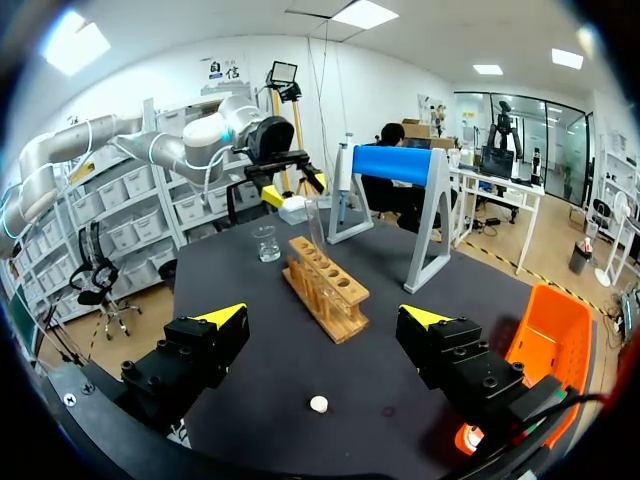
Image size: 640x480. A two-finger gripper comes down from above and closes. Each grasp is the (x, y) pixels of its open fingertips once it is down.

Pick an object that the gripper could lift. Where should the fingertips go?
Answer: [[306, 413], [335, 401]]

